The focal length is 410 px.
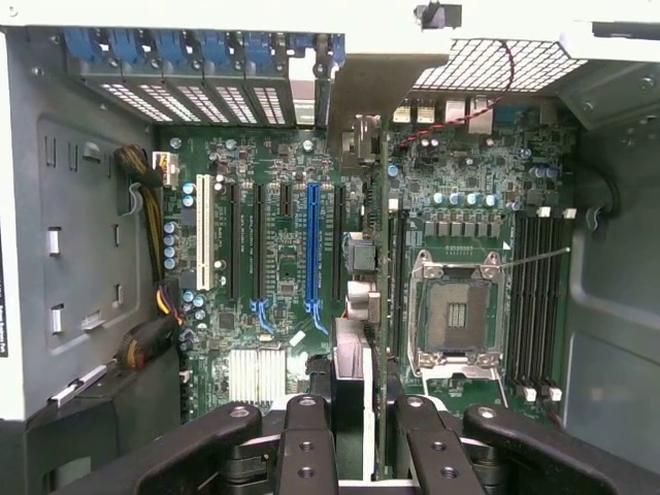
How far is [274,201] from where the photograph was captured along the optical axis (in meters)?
0.31

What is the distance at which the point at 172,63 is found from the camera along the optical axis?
195 millimetres

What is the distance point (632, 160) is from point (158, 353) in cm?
33.9

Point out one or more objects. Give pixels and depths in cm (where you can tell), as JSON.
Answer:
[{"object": "case wall", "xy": [362, 71]}, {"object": "card", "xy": [353, 377], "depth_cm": 12.1}]

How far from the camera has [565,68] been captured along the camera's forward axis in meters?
0.23

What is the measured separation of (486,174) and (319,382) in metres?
0.25

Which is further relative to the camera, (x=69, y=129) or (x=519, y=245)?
(x=519, y=245)

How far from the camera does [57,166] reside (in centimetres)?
19.5

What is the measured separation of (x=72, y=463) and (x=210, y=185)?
0.623 ft

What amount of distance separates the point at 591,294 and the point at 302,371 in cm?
22.9

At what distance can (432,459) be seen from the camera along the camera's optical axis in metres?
0.08

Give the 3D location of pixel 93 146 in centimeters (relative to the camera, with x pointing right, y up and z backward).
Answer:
(-13.2, 5.9, -22.5)

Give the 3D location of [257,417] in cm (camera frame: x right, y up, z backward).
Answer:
(-1.8, -4.2, -10.2)

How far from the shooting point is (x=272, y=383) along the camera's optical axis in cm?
31.9

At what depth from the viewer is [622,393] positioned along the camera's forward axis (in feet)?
0.89

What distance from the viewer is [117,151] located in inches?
9.45

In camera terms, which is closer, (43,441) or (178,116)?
(43,441)

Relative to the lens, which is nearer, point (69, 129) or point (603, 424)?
point (69, 129)
